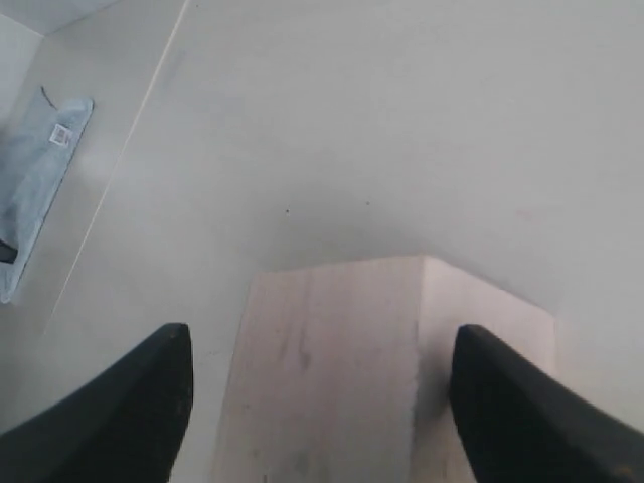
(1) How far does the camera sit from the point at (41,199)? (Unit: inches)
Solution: approx. 31.5 inches
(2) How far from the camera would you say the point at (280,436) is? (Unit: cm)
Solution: approx. 14.2 centimetres
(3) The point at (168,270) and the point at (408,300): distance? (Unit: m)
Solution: approx. 0.319 metres
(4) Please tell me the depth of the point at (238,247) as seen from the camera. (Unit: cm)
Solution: approx. 34.1 centimetres
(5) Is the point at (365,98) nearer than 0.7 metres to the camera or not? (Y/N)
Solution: Y
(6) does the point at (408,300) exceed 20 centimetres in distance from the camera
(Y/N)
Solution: N
